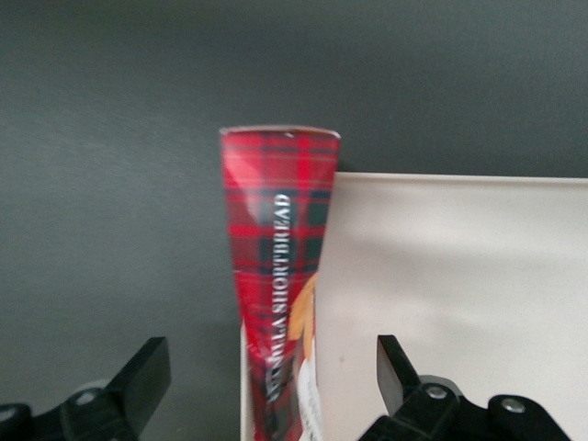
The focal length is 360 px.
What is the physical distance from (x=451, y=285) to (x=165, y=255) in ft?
0.661

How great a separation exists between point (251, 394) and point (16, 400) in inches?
8.52

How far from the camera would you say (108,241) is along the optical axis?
9.59 inches

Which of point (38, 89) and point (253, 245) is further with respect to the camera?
point (38, 89)

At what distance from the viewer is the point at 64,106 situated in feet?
0.776

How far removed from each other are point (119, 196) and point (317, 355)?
176 mm

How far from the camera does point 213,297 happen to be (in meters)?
0.249

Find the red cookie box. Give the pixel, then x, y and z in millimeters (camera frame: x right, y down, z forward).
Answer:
[280,277], at (-5, 18, 122)

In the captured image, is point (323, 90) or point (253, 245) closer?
point (253, 245)

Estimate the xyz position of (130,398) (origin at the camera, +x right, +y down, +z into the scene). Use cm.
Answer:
(-5.4, 5.7, 11.6)

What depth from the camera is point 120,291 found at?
0.808ft

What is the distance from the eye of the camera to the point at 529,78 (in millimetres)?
246

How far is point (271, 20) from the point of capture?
0.238 meters

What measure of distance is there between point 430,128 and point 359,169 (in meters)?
0.057

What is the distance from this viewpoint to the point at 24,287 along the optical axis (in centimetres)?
24.3

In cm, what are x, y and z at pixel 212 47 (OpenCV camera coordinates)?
(-5.6, -11.9, 23.7)

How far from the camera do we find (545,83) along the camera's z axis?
247mm

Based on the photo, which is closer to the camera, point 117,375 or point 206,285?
point 117,375
